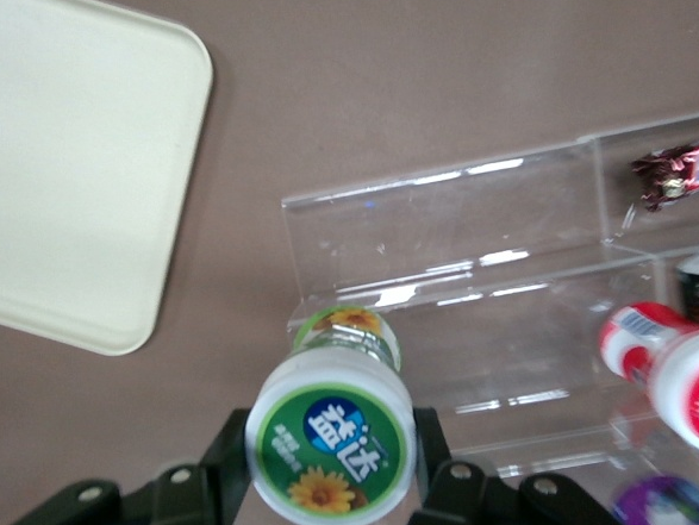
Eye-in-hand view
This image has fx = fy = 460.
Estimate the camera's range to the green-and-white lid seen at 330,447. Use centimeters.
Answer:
13.5 centimeters
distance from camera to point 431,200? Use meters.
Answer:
0.356 meters
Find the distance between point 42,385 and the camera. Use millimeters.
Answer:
397 millimeters
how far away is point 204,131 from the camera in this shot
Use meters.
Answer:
0.364 meters
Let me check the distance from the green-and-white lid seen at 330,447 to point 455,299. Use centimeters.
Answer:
24.6 centimeters
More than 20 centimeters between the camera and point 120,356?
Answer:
Yes
